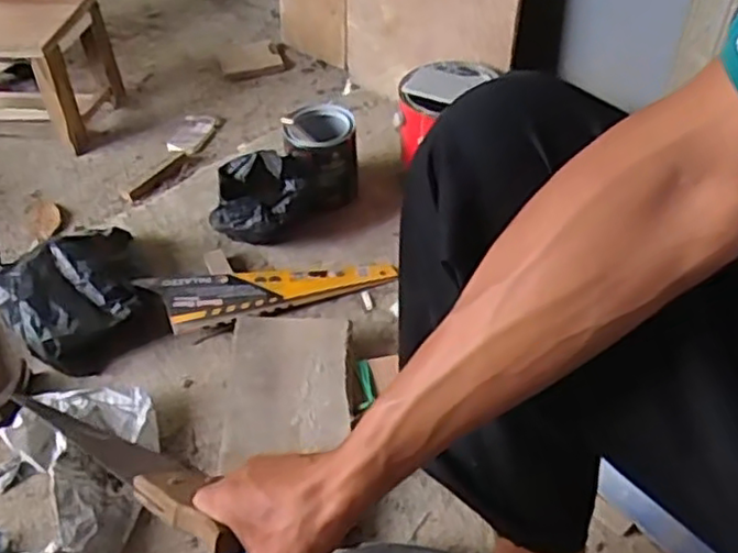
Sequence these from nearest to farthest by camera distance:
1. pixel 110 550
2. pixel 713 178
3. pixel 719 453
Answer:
pixel 713 178 < pixel 719 453 < pixel 110 550

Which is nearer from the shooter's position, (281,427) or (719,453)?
(719,453)

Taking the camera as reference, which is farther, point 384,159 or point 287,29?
point 287,29

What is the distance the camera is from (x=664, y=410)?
43.6cm

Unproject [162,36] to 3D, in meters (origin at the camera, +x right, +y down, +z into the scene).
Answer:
(-0.465, -0.537, 1.630)

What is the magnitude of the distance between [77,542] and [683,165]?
0.66 meters

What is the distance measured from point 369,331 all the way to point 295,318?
100mm

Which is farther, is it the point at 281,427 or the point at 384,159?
the point at 384,159

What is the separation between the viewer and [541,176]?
0.39 m

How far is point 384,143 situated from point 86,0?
57.1 centimetres

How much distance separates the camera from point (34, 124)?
1345 mm

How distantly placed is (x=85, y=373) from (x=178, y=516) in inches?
19.03

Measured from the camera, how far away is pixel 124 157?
1.28 meters

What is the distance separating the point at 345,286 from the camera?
0.99 metres

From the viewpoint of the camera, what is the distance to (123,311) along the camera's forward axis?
0.92 m

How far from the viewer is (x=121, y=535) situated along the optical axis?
2.474ft

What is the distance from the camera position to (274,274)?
39.35 inches

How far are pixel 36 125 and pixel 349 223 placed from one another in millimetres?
670

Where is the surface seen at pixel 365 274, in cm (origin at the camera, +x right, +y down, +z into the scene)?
(-0.5, -0.3, 101.2)

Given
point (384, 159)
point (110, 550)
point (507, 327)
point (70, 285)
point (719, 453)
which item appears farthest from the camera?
point (384, 159)

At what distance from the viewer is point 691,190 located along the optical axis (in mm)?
326

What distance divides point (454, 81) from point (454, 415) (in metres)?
0.78

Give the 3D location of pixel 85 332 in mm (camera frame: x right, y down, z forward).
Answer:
(-351, 70, 893)
